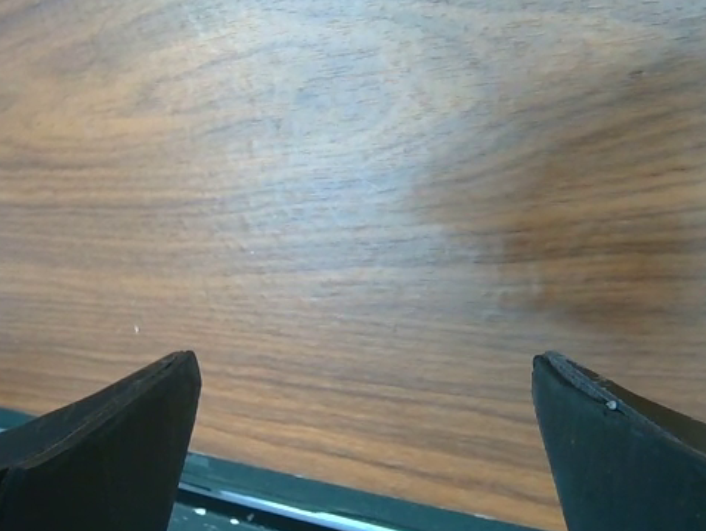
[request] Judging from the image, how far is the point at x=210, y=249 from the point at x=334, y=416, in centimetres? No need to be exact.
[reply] Roughly 9 centimetres in a straight line.
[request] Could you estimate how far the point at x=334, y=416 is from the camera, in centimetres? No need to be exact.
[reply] Approximately 25 centimetres.
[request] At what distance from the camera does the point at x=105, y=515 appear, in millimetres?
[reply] 97 millimetres.
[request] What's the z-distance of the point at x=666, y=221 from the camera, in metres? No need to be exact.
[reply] The camera is 0.17 metres from the point at x=666, y=221.
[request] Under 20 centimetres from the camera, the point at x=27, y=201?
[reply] No.
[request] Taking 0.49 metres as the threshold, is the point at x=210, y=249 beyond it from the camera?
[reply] No.
